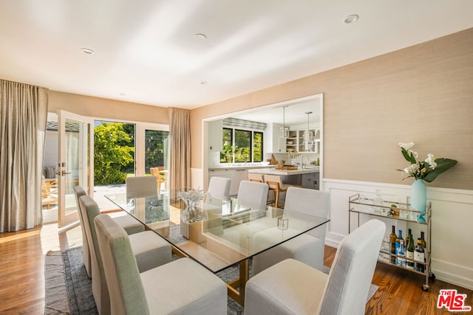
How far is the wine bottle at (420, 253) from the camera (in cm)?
213.9
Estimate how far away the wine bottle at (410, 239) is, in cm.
231.2
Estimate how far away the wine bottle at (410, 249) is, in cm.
222.1
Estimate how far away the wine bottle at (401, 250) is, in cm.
227.7
